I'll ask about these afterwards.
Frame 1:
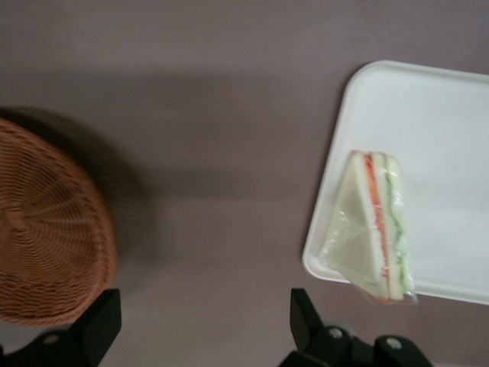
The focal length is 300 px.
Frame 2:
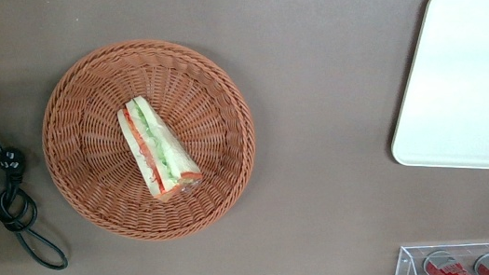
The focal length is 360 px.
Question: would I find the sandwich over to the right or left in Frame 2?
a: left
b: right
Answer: a

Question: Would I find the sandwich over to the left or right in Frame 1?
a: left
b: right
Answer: b

